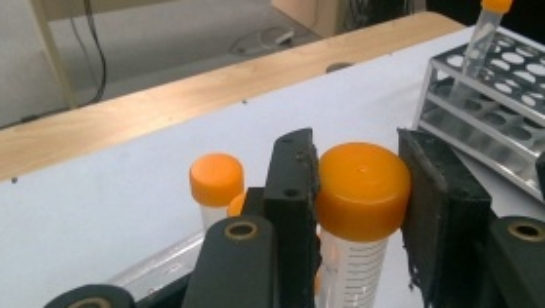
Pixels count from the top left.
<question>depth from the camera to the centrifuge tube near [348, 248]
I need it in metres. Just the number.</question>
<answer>0.099</answer>
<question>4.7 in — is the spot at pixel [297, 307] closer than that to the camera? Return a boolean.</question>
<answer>True</answer>
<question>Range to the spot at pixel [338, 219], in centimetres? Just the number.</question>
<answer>9.5</answer>
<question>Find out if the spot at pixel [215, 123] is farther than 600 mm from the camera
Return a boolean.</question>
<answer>False</answer>
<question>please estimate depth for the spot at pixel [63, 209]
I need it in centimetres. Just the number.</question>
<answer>31.5</answer>
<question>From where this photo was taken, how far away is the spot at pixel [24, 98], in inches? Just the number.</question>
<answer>66.8</answer>
